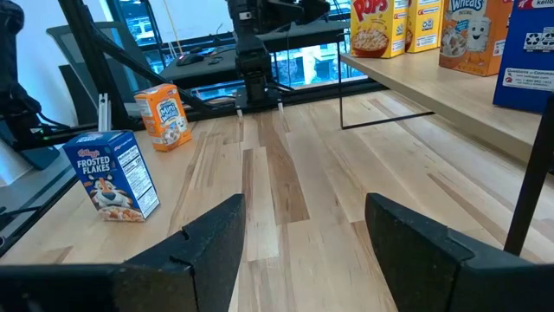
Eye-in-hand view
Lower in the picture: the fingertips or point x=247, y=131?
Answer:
the fingertips
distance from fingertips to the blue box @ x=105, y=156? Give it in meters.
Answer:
0.329 m
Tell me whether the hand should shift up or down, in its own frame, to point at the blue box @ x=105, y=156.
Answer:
down
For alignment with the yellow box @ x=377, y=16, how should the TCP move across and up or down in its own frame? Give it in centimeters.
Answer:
12.8 cm right, 10.4 cm up
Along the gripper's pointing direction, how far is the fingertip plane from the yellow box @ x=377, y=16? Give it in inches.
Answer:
14.2 in
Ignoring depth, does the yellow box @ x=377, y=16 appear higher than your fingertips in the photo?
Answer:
yes
